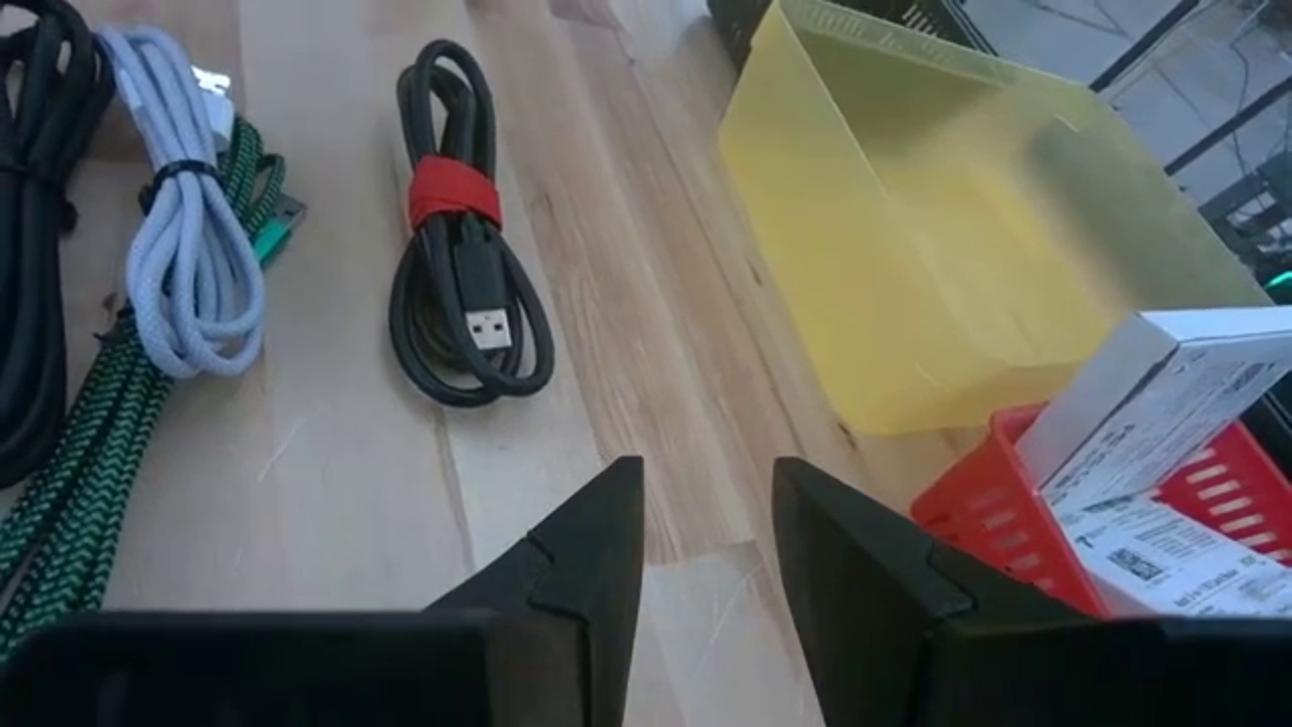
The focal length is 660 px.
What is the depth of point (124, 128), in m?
0.194
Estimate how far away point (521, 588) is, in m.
0.063
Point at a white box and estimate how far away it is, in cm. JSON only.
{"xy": [1186, 364], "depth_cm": 18.4}
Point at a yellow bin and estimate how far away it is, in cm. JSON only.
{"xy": [976, 221], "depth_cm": 38.8}
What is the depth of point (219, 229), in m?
0.162
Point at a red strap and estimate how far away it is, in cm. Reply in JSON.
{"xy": [451, 188], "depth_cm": 19.8}
